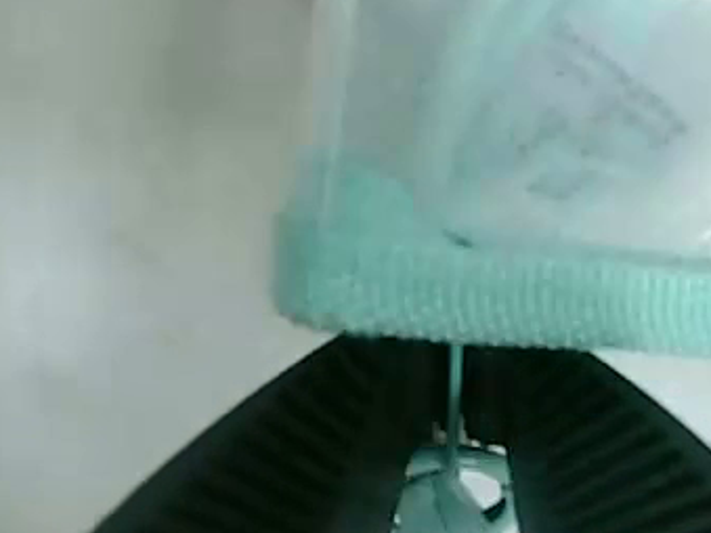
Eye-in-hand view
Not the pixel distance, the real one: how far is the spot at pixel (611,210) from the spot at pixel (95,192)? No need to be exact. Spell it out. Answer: eight centimetres
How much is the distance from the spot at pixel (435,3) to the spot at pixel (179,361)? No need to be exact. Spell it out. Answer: eight centimetres
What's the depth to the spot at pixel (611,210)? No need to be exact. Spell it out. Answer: fourteen centimetres
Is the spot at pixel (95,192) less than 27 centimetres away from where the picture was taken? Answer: yep
